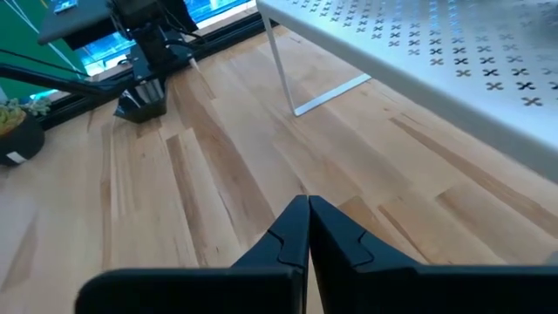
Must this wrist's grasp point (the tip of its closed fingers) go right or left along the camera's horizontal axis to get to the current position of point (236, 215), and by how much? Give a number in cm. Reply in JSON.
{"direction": "left", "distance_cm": 6.3}

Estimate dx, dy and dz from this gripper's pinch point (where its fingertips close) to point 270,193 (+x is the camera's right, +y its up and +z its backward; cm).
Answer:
(-2.6, -2.1, -20.8)

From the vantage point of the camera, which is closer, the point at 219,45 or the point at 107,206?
the point at 107,206

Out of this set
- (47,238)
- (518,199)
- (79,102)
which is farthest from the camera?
(79,102)

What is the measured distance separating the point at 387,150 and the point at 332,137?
6.8cm

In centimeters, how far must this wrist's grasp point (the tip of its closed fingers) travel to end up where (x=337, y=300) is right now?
4.4

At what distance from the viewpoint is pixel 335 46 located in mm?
200

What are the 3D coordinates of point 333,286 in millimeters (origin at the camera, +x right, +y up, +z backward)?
(12, -32, -70)

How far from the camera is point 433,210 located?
0.261 metres

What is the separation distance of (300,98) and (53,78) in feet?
1.541

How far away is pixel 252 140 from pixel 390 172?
0.598 ft

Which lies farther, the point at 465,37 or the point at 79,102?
the point at 79,102

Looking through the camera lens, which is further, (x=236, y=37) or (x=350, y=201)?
(x=236, y=37)

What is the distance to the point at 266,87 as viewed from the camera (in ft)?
1.531

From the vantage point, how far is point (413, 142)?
12.58 inches

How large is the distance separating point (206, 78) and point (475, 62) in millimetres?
482

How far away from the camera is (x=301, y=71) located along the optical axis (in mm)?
474

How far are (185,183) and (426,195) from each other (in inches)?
10.98

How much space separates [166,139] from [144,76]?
206 millimetres

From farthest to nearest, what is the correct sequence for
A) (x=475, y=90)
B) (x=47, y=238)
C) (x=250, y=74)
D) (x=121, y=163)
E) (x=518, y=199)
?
(x=250, y=74) → (x=121, y=163) → (x=47, y=238) → (x=518, y=199) → (x=475, y=90)

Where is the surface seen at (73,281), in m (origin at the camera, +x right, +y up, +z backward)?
(-0.226, -0.132, -0.298)

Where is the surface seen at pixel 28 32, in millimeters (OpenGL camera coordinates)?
(-2152, 1051, -2338)

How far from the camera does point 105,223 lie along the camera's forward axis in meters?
0.343

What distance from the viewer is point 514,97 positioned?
123mm

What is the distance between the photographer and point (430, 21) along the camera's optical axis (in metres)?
0.183

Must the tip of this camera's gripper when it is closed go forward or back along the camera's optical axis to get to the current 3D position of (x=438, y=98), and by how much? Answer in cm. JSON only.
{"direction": "forward", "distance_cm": 2.8}

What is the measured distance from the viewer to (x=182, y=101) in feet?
1.644
